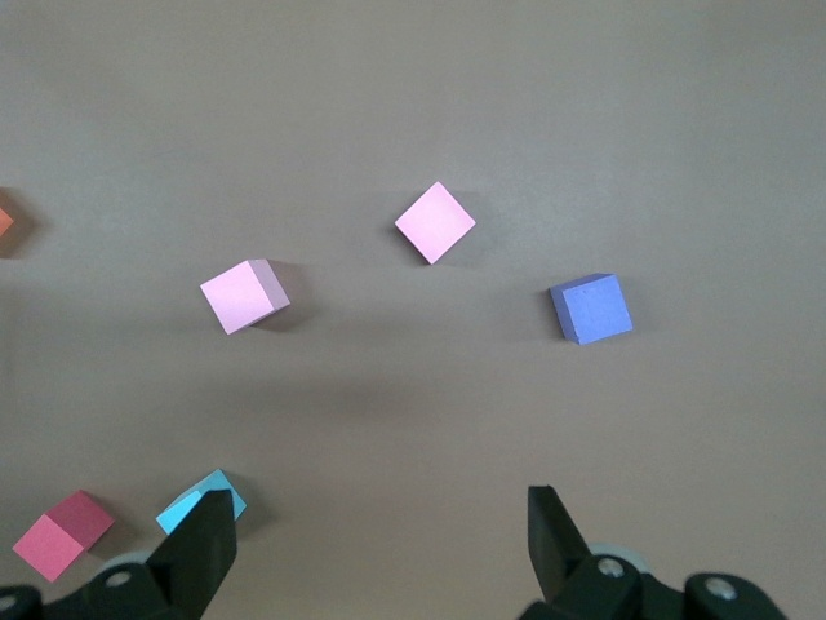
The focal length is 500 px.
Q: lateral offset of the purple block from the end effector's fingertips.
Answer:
Roughly 0.197 metres to the right for the purple block.
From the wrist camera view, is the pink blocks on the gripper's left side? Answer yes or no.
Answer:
yes
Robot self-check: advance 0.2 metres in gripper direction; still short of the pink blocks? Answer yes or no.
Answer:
yes
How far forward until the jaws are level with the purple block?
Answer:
Around 0.354 metres to go.
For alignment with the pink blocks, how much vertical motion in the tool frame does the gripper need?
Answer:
Go 0.033 metres up.
